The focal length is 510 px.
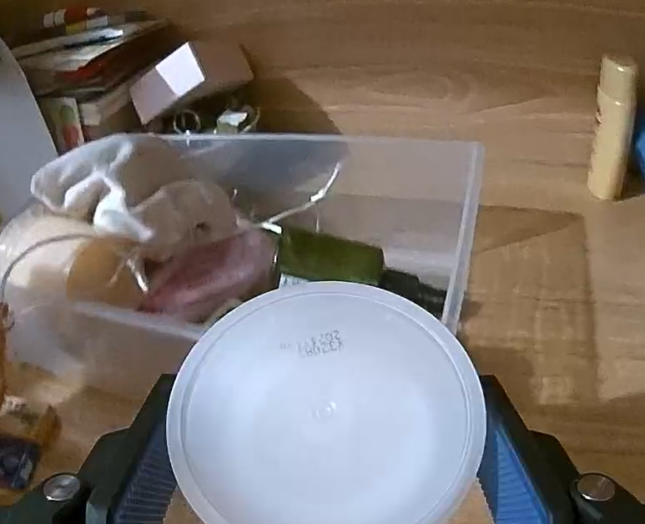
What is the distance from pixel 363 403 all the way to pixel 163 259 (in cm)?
19.4

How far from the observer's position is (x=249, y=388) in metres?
0.100

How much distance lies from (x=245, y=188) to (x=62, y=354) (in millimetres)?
158

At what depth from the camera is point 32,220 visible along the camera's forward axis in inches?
9.47

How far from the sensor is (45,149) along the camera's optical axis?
0.359 m

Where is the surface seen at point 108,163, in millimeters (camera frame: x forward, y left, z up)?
(249, 111, 51)

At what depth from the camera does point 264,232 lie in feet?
0.979

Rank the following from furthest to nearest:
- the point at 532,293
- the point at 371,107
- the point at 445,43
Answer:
the point at 371,107, the point at 445,43, the point at 532,293

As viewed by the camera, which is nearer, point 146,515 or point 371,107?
point 146,515

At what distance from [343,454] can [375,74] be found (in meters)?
0.344

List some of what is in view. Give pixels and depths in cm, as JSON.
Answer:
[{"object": "round white plastic tub", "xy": [325, 430], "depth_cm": 9.3}, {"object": "pink round container", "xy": [209, 267], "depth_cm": 28.6}, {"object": "white cloth pouch", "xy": [117, 196], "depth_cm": 23.7}, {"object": "cream tube", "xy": [613, 138], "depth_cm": 29.7}, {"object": "dark green bottle", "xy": [334, 259], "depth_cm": 24.6}]

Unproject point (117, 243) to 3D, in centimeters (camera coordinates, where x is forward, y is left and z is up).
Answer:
(23.4, 9.9, 0.9)

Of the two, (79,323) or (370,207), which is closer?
(79,323)

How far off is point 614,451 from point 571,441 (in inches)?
0.83

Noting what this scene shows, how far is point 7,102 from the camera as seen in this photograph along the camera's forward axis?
1.110 feet

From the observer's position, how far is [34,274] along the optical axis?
219 millimetres

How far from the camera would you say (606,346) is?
0.768 feet

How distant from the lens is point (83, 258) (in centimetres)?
21.9
